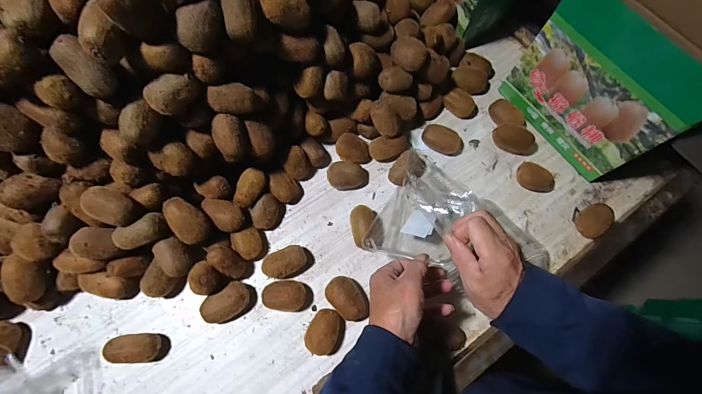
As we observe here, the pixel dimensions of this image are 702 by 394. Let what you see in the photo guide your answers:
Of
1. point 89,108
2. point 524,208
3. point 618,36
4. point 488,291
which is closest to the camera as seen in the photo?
point 488,291

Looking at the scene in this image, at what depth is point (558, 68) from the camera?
0.509 m

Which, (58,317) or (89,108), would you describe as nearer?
(89,108)

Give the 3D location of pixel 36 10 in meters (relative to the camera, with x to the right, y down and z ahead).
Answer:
(-0.337, -0.200, 0.350)

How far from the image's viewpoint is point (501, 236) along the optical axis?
0.350m

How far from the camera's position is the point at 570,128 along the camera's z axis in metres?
0.542

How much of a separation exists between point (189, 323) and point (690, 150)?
6.059 ft

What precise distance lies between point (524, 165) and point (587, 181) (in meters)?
0.119

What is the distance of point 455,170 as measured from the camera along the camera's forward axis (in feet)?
1.898

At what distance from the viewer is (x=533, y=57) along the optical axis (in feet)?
1.771

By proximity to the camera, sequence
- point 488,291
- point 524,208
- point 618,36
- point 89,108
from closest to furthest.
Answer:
point 488,291
point 89,108
point 618,36
point 524,208

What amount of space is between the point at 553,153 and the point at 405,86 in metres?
0.298

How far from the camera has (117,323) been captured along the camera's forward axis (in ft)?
1.542

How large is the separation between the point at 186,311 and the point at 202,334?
4.2 cm

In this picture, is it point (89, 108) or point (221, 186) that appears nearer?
point (89, 108)

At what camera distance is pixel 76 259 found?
0.433m

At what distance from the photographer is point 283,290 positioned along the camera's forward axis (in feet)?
1.511

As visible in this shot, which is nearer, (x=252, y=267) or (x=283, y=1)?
(x=283, y=1)

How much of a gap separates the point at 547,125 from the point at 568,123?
4.0cm

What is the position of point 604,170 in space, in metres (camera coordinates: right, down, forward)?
(0.412, -0.043, 0.530)

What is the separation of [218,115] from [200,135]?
0.038 metres

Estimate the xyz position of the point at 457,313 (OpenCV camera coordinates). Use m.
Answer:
(0.160, 0.176, 0.491)

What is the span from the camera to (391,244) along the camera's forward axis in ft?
1.729
